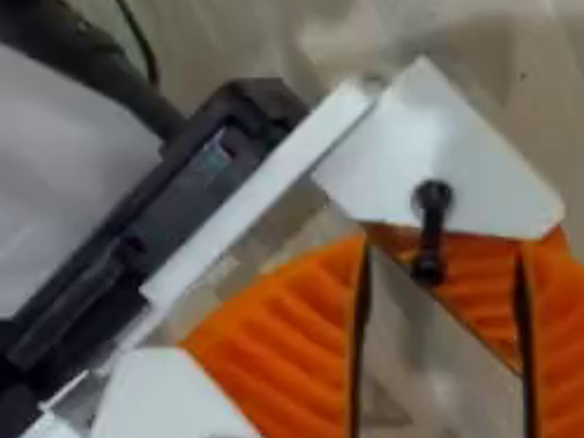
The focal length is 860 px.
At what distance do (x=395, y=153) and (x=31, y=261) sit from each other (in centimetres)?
8.6

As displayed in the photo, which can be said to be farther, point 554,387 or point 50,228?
point 50,228

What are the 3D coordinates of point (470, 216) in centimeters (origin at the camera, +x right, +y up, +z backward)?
(4.4, 0.1, -20.6)

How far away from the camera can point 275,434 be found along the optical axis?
0.409 feet

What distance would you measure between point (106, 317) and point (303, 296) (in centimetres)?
8.3

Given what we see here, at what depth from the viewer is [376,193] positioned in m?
0.208

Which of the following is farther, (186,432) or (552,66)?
(552,66)

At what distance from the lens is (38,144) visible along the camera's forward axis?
0.592 feet

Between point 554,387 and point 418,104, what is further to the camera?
point 418,104

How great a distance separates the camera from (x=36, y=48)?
214mm

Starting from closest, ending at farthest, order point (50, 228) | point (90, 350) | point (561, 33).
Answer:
point (50, 228) < point (90, 350) < point (561, 33)

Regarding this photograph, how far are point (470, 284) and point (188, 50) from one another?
22.4 cm

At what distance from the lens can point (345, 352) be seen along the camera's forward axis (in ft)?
0.463

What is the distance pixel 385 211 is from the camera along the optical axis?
0.686 ft

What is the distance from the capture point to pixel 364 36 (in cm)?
37.4

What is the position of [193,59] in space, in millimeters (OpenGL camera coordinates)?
(-43, 71, -396)

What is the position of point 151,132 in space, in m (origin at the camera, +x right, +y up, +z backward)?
(-0.032, 0.020, -0.209)

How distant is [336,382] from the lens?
0.440 ft

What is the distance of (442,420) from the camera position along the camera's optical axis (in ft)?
1.317

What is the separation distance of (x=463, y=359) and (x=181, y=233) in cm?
22.5

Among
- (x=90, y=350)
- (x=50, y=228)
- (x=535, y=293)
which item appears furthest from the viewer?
(x=90, y=350)

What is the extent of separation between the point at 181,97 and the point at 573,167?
7.02 inches

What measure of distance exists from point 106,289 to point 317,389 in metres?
0.095
